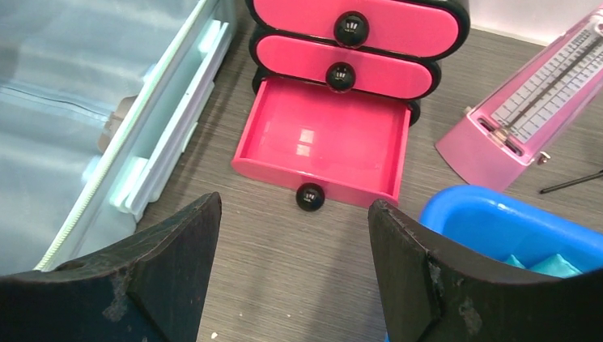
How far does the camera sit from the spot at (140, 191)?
286 millimeters
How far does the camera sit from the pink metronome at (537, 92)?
317 millimeters
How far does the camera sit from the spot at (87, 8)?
485 millimeters
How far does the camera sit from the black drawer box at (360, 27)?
289 millimeters
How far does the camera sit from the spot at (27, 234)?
333 millimeters
